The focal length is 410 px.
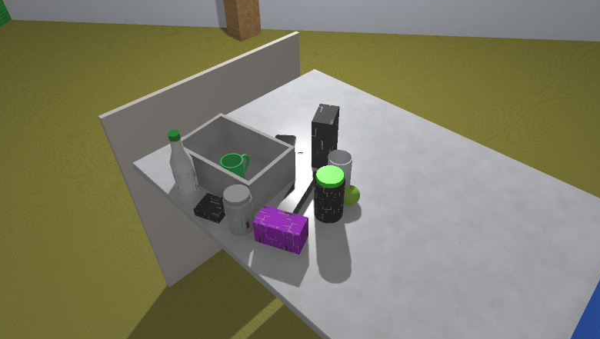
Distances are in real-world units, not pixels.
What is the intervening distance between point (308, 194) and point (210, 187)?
28.9 cm

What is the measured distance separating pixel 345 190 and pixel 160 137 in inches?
29.13

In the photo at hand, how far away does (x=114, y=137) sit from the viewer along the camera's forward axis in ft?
4.489

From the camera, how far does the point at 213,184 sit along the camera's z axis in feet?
3.932

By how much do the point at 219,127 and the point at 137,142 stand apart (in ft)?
1.058

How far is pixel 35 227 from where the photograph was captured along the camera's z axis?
2.223m

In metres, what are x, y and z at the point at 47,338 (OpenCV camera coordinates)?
(-1.069, 0.716, 1.760)

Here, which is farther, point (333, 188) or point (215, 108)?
point (215, 108)

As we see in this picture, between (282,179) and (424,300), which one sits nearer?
(424,300)

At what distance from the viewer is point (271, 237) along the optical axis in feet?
3.465

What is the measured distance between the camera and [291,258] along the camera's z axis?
3.448 ft

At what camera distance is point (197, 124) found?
5.239 ft

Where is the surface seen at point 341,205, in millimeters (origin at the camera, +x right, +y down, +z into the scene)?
(113, 97, 1108)

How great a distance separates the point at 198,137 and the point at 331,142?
412 millimetres

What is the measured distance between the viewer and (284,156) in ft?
3.843

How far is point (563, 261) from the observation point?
103.0 centimetres

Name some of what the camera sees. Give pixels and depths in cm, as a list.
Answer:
- box (324,134): 121.2 cm
- jar (238,210): 103.5 cm
